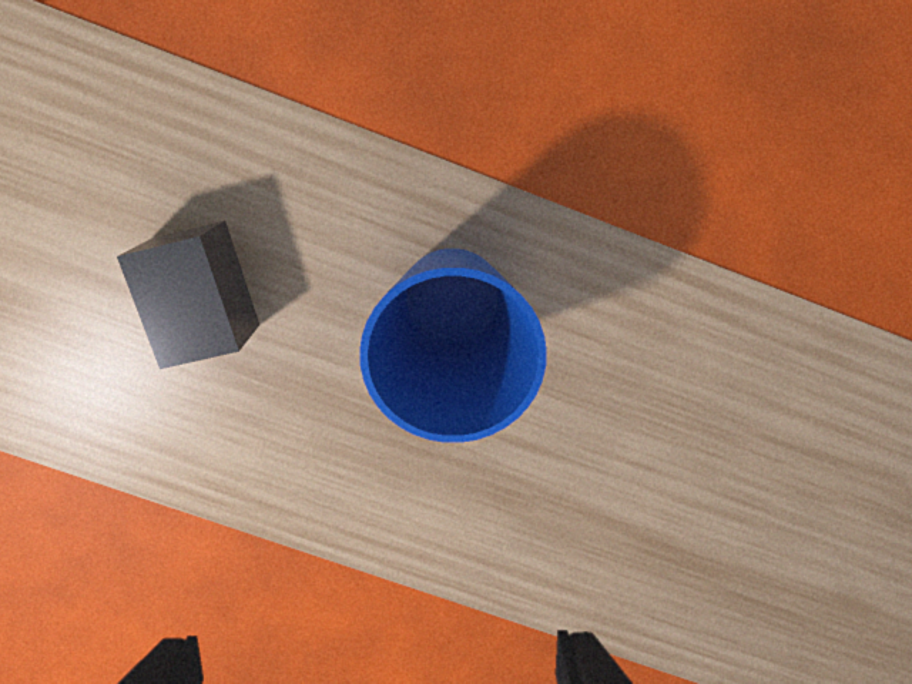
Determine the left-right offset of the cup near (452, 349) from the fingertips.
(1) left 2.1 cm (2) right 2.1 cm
2
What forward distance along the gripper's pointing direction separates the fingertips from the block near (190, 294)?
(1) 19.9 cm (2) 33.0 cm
1
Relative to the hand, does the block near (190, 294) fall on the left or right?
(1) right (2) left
2
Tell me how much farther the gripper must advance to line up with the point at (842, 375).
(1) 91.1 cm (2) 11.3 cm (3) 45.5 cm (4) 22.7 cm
4
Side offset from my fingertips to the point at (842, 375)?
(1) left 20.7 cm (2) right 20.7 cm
2
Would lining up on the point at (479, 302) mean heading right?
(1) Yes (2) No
1
